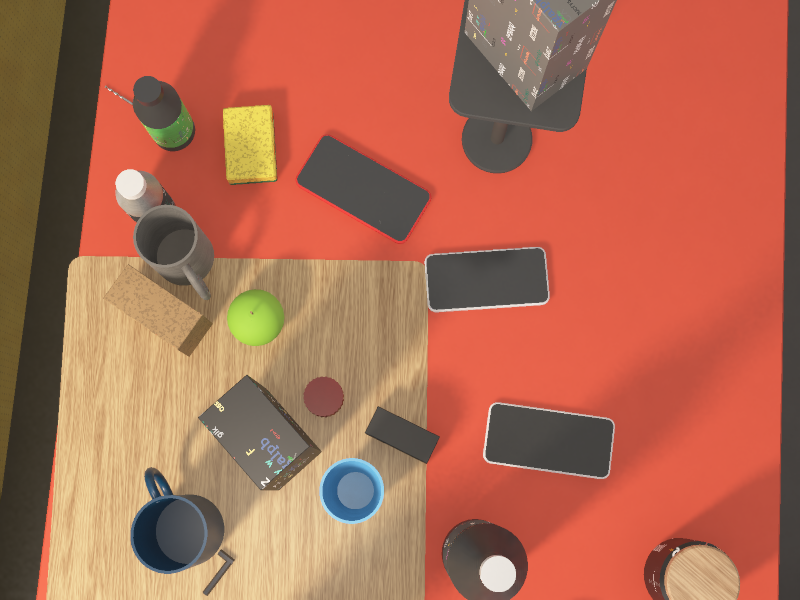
Input: Along the viewing direction, how far away is the bottle seen at (163, 113)? I need it in feet. Leave out the unit.
Output: 4
Input: How far into the scene is the cap seen at (323, 396), counting from the camera? I need it in feet. Leave out the unit.
Output: 4
Input: How far is the sponge seen at (249, 144) located from the phone seen at (486, 279)? I need it in feet. Leave out the unit.
Output: 1
Input: please estimate depth for point (375, 69)
I need it in feet. Leave out the unit.
Output: 4
Input: So how far away from us is the sponge seen at (249, 144) in this picture? I need it in feet. Leave out the unit.
Output: 4
Input: How far is it from point (159, 141) over to the cap seen at (323, 396)? I need it in feet. Leave out the unit.
Output: 1
Input: If I'm looking through this camera, how far away is the phone seen at (486, 279)? I need it in feet. Leave out the unit.
Output: 4
